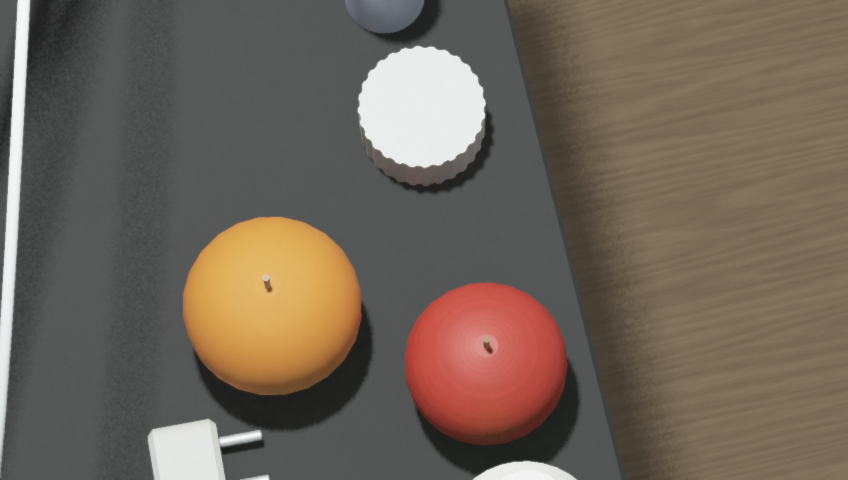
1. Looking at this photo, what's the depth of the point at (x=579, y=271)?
About 2.10 m from the camera.
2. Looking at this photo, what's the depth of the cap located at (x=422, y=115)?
That's 1.36 m.
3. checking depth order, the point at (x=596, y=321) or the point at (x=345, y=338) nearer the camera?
Closer: the point at (x=345, y=338)
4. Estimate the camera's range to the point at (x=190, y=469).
The point at (x=190, y=469) sits about 1.33 m away.
